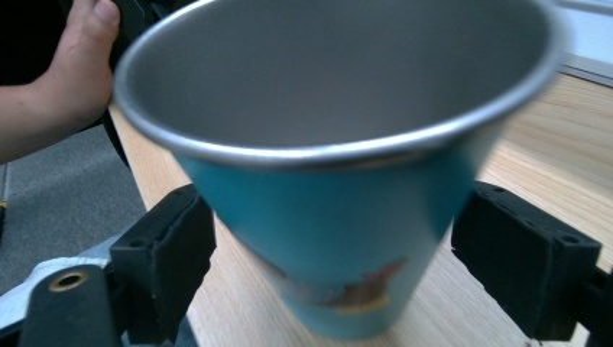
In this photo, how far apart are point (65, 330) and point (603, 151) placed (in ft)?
0.80

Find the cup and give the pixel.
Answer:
(340, 210)

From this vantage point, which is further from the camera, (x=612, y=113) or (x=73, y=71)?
(x=73, y=71)

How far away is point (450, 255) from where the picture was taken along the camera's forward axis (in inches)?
5.79

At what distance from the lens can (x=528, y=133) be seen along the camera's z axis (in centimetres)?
19.3

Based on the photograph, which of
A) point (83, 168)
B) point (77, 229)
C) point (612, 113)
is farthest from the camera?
point (83, 168)

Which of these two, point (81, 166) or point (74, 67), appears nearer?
point (74, 67)

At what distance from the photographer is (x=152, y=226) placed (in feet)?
0.23

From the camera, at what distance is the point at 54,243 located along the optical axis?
3.506 ft

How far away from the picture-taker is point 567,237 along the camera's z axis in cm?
6.4

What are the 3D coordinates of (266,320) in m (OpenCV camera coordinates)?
(-0.017, 0.064, 0.136)

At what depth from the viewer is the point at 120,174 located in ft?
4.15

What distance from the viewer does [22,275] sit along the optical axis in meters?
0.99

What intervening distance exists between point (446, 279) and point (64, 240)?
1306mm

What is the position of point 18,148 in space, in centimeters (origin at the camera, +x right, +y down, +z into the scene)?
(-26.6, -2.3, 28.9)

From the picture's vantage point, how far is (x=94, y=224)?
3.611 feet

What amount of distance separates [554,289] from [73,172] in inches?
63.68

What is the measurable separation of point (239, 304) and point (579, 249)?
125 millimetres
